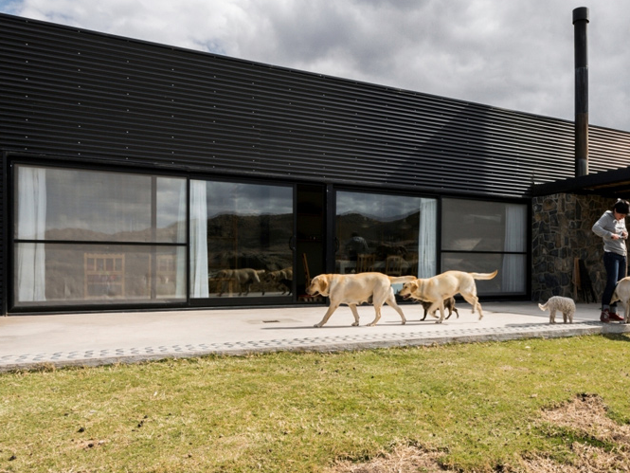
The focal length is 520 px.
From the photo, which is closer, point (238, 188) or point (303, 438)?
point (303, 438)

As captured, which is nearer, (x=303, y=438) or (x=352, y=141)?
(x=303, y=438)

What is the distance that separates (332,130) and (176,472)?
26.7ft

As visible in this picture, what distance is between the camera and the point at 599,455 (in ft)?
9.73

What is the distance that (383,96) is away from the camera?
35.4ft

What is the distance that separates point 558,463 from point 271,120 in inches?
330

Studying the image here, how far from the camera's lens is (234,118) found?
32.9ft

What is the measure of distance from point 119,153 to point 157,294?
2.41 metres

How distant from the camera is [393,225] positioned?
10.8 m

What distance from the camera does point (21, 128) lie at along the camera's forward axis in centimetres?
927

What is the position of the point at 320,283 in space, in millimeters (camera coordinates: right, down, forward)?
(143, 636, 7435)

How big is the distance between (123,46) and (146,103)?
96cm

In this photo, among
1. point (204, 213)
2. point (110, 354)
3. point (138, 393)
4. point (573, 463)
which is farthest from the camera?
point (204, 213)

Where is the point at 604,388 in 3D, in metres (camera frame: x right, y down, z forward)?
(2.38, 1.27, 3.97)

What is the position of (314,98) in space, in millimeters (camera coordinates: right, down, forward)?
(49, -2714, 10384)

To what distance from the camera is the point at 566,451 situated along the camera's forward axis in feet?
9.92

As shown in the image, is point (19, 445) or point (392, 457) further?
point (19, 445)

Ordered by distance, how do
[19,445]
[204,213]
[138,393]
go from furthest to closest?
[204,213]
[138,393]
[19,445]

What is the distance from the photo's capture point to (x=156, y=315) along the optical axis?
358 inches

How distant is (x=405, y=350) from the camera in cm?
577

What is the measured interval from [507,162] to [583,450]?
9.53 m

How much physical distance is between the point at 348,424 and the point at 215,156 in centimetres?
710

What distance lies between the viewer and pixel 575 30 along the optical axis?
39.7 feet
